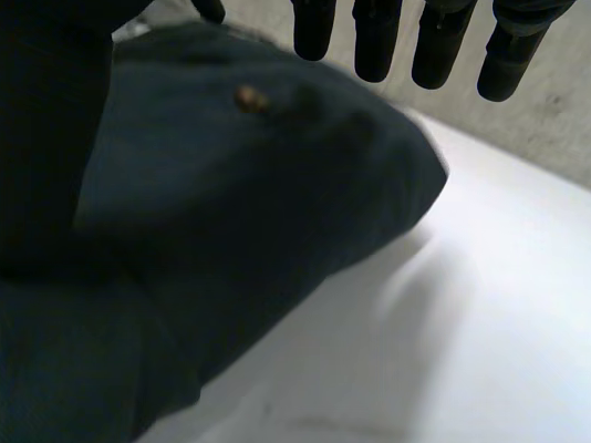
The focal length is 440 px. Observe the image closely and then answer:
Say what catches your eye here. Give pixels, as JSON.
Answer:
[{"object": "small button", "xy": [250, 98]}, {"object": "garment", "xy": [232, 216]}]

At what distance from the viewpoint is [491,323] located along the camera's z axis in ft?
0.701

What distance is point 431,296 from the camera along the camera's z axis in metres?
0.220

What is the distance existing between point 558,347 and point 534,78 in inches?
16.33

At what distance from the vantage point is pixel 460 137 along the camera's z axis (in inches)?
21.73

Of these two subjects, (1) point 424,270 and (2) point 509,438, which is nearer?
(2) point 509,438

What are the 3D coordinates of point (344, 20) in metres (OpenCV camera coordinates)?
(0.071, -0.288, 0.632)

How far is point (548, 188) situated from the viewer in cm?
46.4

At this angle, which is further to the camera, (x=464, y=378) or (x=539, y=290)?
(x=539, y=290)

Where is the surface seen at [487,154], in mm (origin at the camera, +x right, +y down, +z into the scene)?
(227, -79, 517)

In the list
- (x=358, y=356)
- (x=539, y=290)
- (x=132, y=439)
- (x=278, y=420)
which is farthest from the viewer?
(x=539, y=290)

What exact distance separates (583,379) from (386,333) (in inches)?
3.81

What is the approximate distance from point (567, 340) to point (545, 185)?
11.98 inches

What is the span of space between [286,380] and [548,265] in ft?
0.739

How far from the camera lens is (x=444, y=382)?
0.559 feet

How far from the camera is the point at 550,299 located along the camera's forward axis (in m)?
0.252

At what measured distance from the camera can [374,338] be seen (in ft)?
0.595

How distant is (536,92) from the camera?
523 millimetres
